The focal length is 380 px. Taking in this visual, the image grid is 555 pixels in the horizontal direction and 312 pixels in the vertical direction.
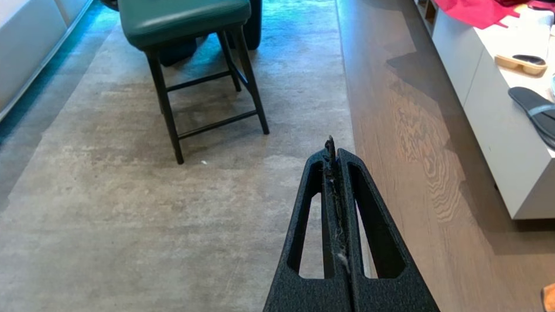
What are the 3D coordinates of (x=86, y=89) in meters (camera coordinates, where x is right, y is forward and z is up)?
(-1.018, 2.110, 0.353)

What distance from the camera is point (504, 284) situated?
44.68 inches

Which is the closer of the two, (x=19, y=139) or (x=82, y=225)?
(x=82, y=225)

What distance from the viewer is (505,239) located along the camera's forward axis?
1245 mm

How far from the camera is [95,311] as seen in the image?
1.222m

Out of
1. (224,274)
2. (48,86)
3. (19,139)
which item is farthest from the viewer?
(48,86)

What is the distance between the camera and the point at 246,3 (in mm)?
1319

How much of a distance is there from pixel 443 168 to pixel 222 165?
0.913 metres

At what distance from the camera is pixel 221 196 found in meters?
1.504

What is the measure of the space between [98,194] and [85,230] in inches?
6.80

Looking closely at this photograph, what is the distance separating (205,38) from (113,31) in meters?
0.650

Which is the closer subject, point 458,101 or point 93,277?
point 93,277

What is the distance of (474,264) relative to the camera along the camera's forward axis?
1.193 metres

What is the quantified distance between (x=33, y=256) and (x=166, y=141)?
0.679 meters

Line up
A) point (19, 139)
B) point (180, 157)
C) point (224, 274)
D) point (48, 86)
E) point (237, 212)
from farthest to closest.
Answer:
point (48, 86) → point (19, 139) → point (180, 157) → point (237, 212) → point (224, 274)

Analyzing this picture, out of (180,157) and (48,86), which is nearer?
(180,157)

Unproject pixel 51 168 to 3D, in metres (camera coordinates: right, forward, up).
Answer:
(-0.990, 1.710, -0.057)

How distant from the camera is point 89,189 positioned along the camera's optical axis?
1598mm

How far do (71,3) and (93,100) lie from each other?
0.699 meters

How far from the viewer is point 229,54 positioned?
1.819m

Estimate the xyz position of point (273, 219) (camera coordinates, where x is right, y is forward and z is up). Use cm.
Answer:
(-1.5, 139.9, -24.0)

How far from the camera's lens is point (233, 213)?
1439 millimetres

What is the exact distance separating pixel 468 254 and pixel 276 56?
1.462 meters
